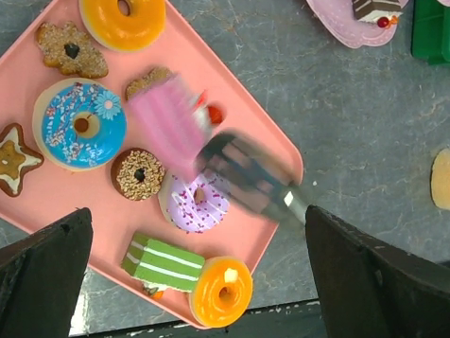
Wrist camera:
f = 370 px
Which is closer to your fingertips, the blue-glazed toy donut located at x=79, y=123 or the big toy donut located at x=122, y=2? blue-glazed toy donut
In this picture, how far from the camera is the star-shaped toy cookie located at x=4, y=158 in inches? 10.0
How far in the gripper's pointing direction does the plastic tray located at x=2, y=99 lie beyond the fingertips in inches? 5.0
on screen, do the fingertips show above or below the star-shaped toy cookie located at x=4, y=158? below
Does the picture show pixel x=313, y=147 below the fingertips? no
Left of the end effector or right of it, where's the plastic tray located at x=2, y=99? left
